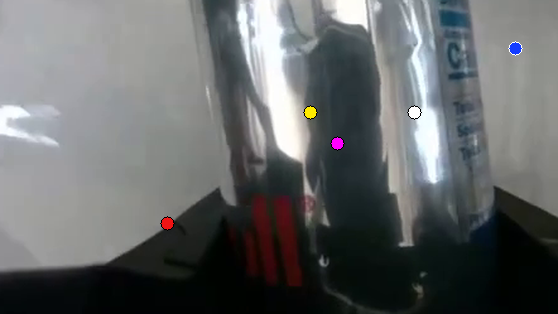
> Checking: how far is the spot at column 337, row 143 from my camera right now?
around 66 millimeters
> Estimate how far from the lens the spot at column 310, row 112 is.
around 67 millimeters
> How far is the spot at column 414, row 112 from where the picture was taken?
around 65 millimeters
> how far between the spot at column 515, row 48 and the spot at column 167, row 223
around 125 millimeters
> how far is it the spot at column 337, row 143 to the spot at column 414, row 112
around 14 millimeters
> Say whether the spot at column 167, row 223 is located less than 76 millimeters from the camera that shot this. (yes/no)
no
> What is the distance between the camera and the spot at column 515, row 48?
around 119 millimeters
